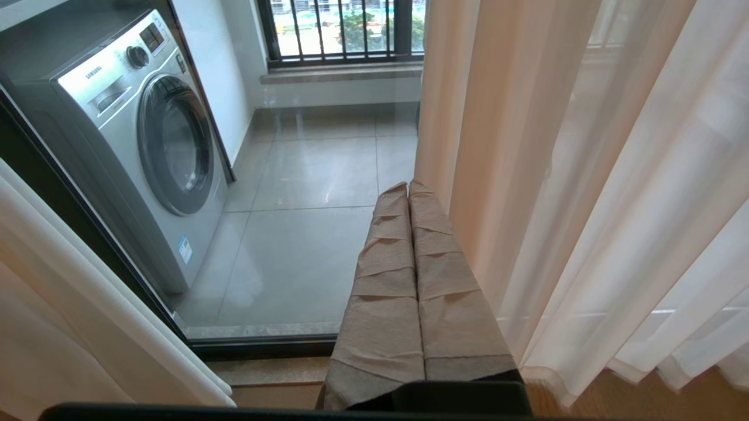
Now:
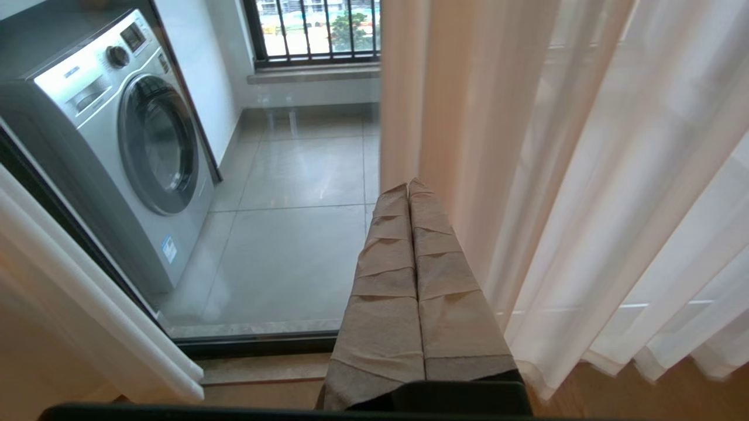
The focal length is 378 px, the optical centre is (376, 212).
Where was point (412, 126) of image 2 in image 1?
[449, 127]
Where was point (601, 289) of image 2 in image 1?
[631, 295]
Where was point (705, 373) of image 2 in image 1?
[731, 382]
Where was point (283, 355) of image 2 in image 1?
[298, 357]
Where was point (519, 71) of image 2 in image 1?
[563, 70]
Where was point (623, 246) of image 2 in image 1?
[656, 251]
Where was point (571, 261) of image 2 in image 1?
[600, 266]
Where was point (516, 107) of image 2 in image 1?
[557, 108]
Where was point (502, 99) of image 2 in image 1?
[542, 100]
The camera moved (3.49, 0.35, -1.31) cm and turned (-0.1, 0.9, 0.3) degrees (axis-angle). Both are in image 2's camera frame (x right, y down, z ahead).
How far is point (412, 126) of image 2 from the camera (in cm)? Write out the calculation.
Match in image 1: (449, 127)
Lens distortion: small
Corrected for the turn = (449, 127) rotated by (0.1, -0.9, -0.3) degrees = (442, 126)
Shift in x = 442 - 412 = 30 px
Pixels from centre = 442 - 376 = 66 px
Depth = (focal length · move right - pixels from centre · move ahead) / shift = (378 · 3.49 - 66 · (-1.31)) / 30 = (1319.22 - (-86.46)) / 30 = 1405.68 / 30 = 46.9 cm
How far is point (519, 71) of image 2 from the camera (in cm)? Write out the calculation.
Match in image 1: (563, 70)
Lens distortion: small
Corrected for the turn = (563, 70) rotated by (0.1, -0.9, -0.3) degrees = (555, 69)
Shift in x = 555 - 519 = 36 px
Pixels from centre = 555 - 376 = 179 px
Depth = (focal length · move right - pixels from centre · move ahead) / shift = (378 · 3.49 - 179 · (-1.31)) / 36 = (1319.22 - (-234.49)) / 36 = 1553.71 / 36 = 43.2 cm
